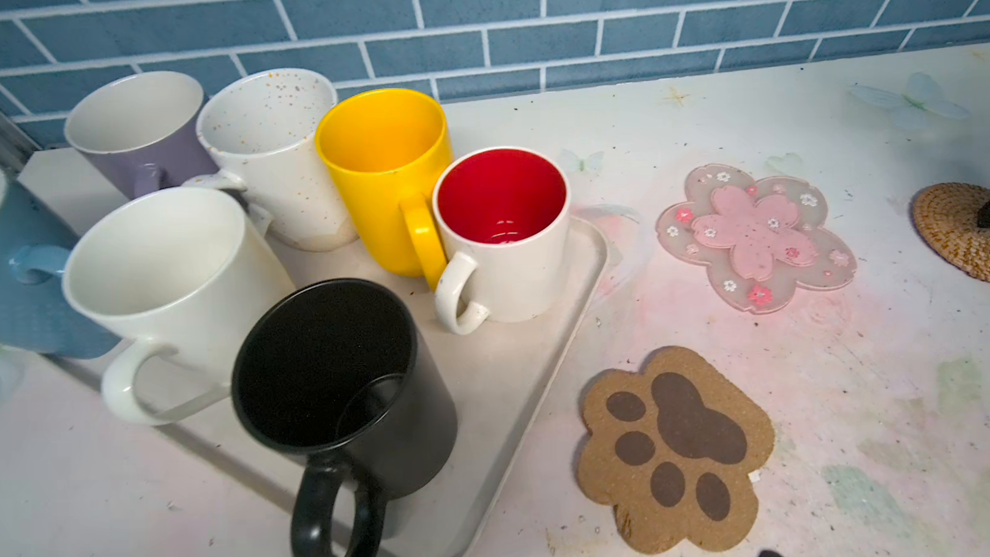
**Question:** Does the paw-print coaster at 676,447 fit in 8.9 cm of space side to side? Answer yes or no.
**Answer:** No.

